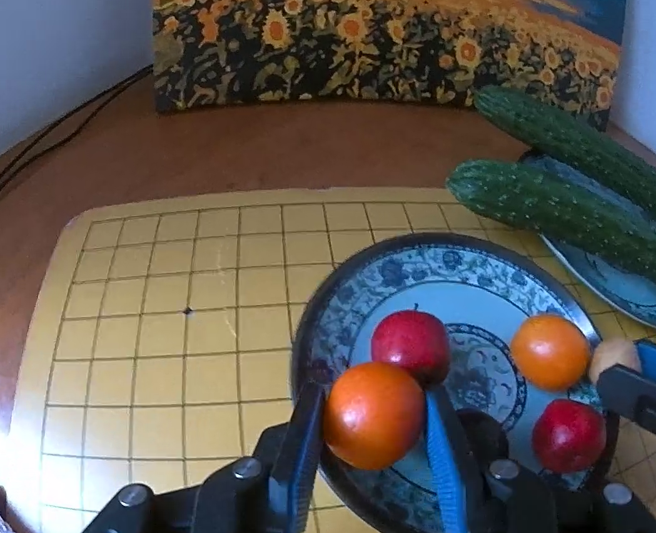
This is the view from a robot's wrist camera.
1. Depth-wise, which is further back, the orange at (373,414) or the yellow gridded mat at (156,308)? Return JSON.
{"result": "yellow gridded mat"}
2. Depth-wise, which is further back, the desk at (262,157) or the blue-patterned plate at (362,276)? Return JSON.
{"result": "desk"}
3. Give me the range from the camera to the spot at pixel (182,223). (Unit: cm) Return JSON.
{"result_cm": 20.2}
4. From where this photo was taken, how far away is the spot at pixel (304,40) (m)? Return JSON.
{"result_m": 0.277}
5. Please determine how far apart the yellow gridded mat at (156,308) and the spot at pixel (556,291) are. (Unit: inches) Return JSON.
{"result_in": 7.8}
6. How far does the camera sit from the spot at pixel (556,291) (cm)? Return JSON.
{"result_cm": 17.0}
